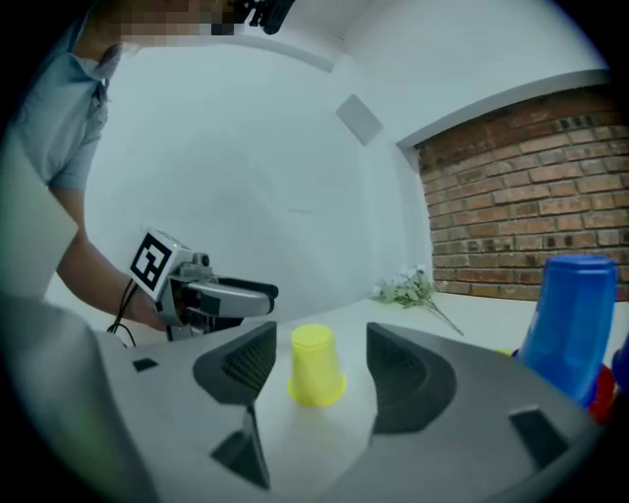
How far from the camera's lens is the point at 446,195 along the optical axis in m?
0.517

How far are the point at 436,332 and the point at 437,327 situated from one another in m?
0.021

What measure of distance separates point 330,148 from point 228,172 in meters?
0.430

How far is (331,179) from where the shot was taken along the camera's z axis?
55.7 centimetres

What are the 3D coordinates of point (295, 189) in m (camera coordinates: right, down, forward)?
(-0.081, -0.211, 0.485)

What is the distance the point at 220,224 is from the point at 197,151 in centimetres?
26.2

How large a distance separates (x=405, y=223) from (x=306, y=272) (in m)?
0.426

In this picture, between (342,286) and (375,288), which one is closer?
(375,288)

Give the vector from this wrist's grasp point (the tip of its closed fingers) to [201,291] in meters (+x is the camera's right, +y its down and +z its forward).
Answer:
(-0.105, -0.013, 0.011)

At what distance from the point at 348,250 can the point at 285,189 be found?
12.62 inches

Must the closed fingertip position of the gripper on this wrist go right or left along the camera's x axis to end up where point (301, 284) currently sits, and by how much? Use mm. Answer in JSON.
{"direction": "left", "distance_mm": 50}

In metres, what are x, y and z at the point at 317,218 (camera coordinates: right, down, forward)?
(-0.004, -0.112, 0.515)

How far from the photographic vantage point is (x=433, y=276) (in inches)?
23.33

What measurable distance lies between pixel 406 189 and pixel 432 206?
0.172 meters

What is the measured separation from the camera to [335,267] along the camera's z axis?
53.2 centimetres

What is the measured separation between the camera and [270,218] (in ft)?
1.445

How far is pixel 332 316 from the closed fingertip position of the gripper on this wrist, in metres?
0.289

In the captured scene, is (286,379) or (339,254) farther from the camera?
(339,254)

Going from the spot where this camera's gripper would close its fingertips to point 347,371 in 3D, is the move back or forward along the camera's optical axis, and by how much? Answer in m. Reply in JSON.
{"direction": "forward", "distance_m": 0.067}

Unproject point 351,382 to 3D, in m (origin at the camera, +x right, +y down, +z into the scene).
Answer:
(0.042, 0.172, 0.152)

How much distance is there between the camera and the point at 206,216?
354 millimetres

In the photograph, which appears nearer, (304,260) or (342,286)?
(304,260)

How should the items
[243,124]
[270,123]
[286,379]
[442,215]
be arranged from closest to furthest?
[286,379] → [243,124] → [270,123] → [442,215]

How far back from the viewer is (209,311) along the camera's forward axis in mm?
116

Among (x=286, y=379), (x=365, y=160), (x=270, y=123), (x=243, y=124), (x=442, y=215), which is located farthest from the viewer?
(x=365, y=160)

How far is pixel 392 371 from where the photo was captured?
0.060 metres

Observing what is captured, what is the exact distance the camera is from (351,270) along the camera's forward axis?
56.5 cm
